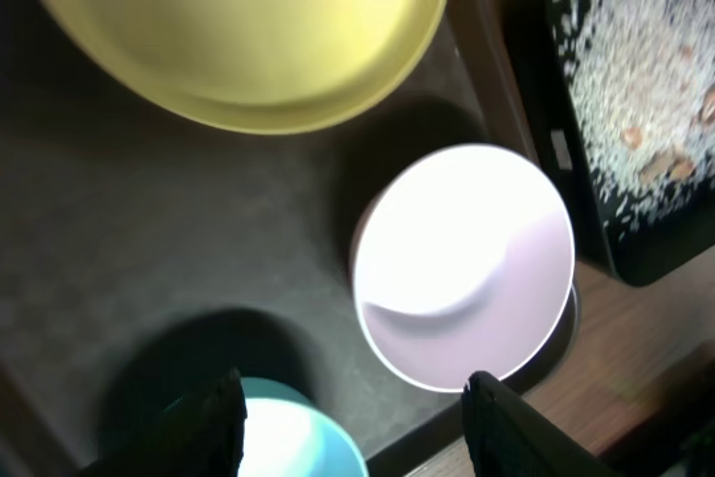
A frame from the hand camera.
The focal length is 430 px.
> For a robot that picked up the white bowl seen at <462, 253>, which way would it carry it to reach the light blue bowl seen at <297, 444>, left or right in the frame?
left
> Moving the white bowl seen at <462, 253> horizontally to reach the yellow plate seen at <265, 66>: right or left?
left
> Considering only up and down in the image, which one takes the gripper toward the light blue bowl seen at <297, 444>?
down
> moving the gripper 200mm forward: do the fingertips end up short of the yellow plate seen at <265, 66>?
no
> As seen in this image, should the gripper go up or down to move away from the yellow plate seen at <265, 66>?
down
